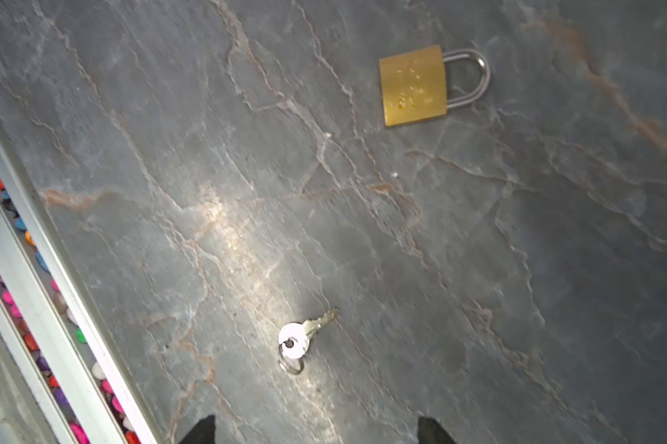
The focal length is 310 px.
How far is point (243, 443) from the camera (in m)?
0.16
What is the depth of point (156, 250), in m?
0.16
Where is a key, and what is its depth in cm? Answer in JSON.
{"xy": [297, 333], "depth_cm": 15.1}
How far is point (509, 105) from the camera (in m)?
0.13
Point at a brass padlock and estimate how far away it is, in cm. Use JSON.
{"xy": [414, 75], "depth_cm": 12.3}
